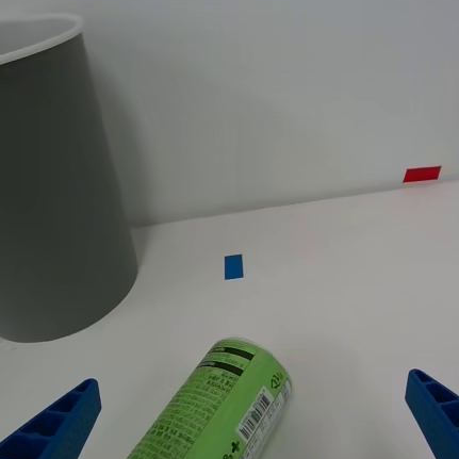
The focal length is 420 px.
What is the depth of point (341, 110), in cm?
45.0
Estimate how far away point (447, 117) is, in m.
0.47
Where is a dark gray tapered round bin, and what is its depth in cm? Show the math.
Location: (66, 245)
Opposite edges: (68, 16), (68, 333)
Size in the image = 333 - 16 = 317 px
True size ≈ 26.8 cm
Depth = focal length * true size / size in the image = 420 * 26.8 / 317 = 35.5 cm
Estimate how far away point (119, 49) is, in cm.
39.0
